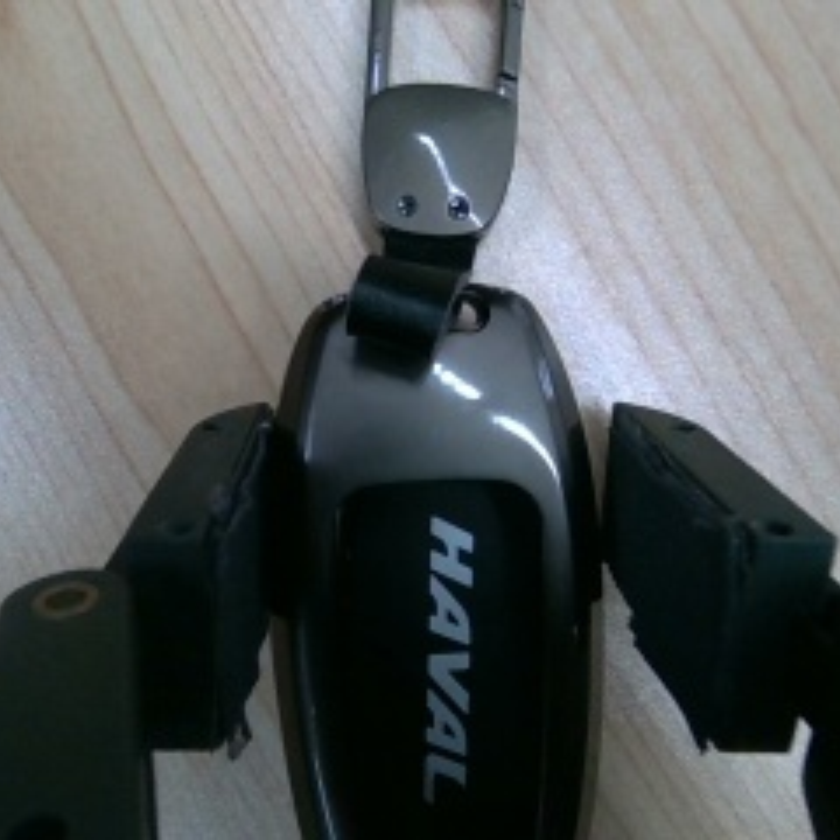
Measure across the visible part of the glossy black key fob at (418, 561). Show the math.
Physical span ≈ 3.5 cm
Edge pixels: (285, 561), (596, 561)
Span in the image = 596 − 285 = 311 px
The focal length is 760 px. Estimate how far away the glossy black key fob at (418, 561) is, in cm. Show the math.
Distance = focal length × physical span / span in the image = 760 × 3.5 / 311 = 8.6 cm
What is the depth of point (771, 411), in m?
0.108
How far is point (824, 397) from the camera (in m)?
0.108
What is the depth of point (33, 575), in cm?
11.0
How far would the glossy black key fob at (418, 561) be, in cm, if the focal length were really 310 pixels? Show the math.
Distance = focal length × physical span / span in the image = 310 × 3.5 / 311 = 3.5 cm
